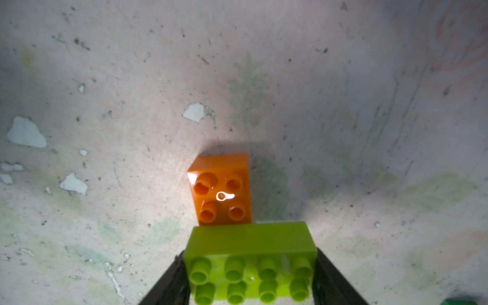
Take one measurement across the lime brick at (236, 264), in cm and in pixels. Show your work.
Real size ≈ 5.9 cm
Edge pixels: (186, 267), (315, 260)
Size in pixels = √((315 - 186)² + (267 - 260)²) = 129 px
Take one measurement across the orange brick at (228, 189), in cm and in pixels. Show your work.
Real size ≈ 3.0 cm
Edge pixels: (191, 192), (249, 188)
Size in pixels = √((249 - 191)² + (192 - 188)²) = 58 px
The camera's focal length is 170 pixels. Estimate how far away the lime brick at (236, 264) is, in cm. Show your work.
Distance = focal length × real size / size in pixels = 170 × 5.9 / 129 = 7.8 cm
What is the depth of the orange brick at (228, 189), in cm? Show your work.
Distance = focal length × real size / size in pixels = 170 × 3.0 / 58 = 8.8 cm
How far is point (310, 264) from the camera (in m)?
0.077
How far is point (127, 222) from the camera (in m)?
0.125
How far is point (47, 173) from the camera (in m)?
0.111
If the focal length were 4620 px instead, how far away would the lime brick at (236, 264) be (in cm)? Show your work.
Distance = focal length × real size / size in pixels = 4620 × 5.9 / 129 = 211.3 cm
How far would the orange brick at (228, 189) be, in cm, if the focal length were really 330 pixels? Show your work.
Distance = focal length × real size / size in pixels = 330 × 3.0 / 58 = 17.1 cm
